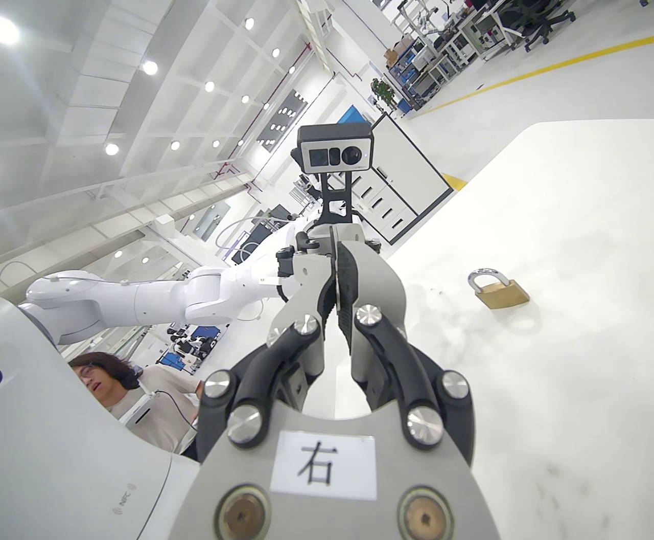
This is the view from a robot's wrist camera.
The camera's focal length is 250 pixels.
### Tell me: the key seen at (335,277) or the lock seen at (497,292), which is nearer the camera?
the key

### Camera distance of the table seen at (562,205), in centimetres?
~29.2 cm

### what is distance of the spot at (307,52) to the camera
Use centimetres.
~537.5 cm

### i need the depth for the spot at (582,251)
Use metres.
~0.238 m

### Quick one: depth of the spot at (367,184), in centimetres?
~190.8 cm

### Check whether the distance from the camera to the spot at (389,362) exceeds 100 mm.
no

